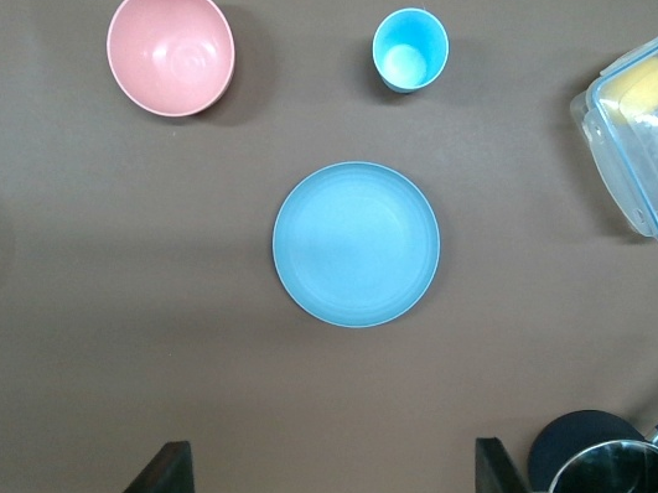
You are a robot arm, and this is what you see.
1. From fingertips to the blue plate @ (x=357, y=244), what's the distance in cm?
43.9
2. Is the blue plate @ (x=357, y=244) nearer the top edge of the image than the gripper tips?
yes
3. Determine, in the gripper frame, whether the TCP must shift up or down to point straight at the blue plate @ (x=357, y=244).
up
